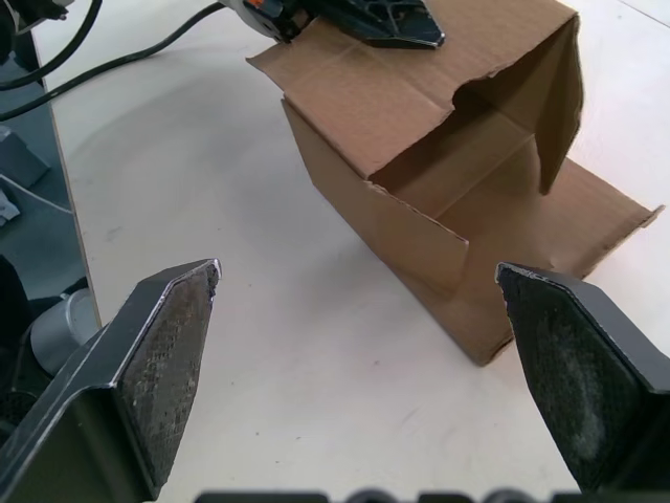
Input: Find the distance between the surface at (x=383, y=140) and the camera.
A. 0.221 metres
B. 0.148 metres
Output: B
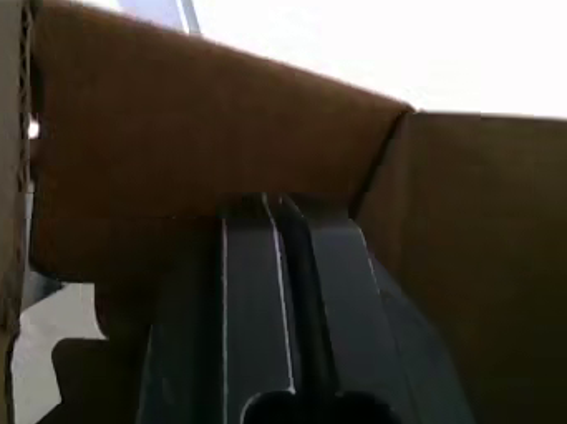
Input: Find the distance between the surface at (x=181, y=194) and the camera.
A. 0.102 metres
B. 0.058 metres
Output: A
